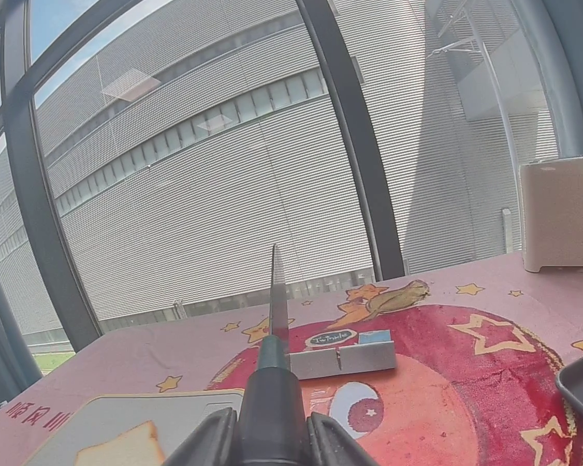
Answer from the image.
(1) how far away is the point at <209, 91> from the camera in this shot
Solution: 892 millimetres.
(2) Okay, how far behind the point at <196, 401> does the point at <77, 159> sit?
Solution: 794 millimetres.
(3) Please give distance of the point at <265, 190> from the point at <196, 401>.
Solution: 760 millimetres.
